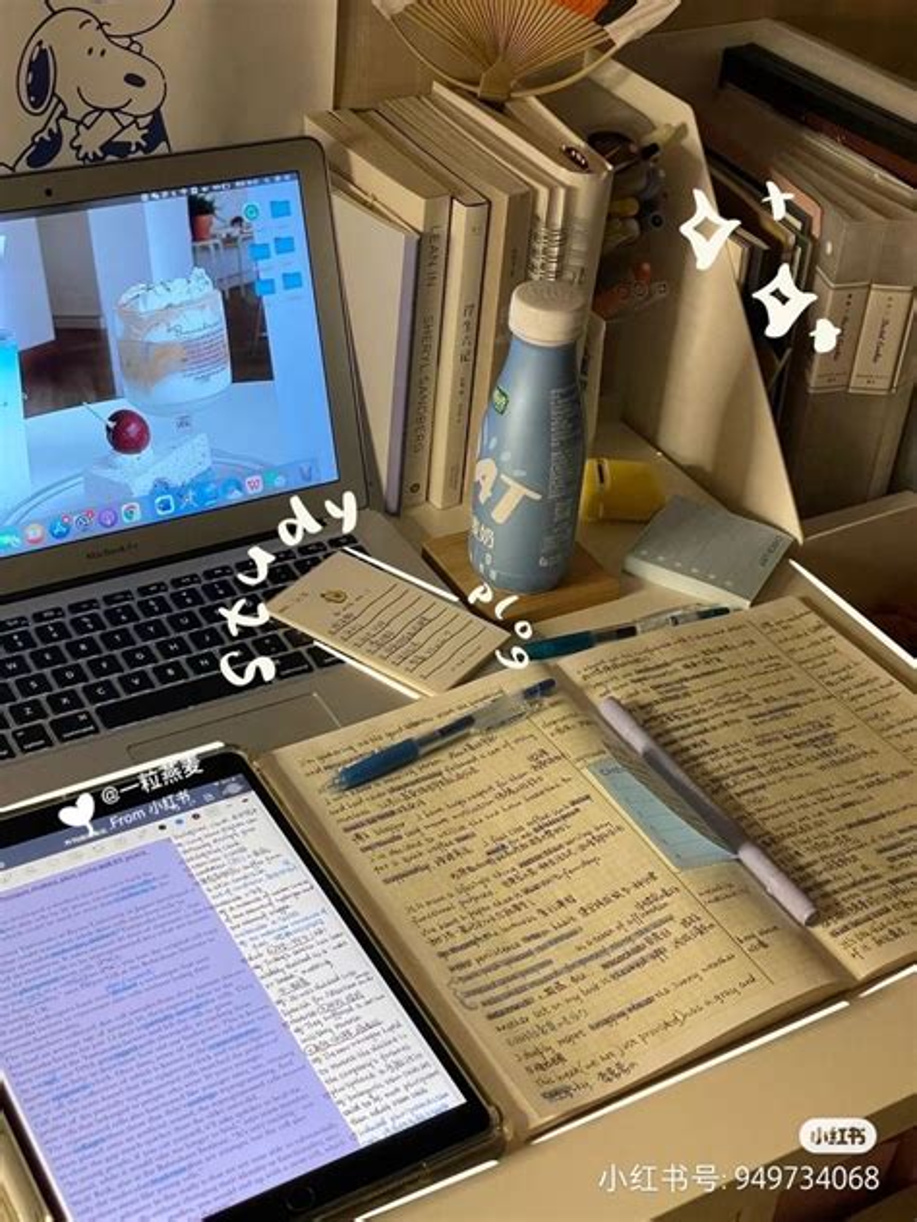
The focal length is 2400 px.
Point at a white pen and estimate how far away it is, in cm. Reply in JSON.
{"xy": [710, 813], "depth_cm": 115.6}
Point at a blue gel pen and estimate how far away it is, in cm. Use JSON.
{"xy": [442, 735], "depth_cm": 119.7}
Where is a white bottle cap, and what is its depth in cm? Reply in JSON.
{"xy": [548, 312], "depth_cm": 122.2}
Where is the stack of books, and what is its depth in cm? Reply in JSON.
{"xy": [449, 263], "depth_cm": 131.7}
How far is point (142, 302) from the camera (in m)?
1.25
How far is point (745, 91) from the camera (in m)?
1.52
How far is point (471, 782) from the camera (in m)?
1.18
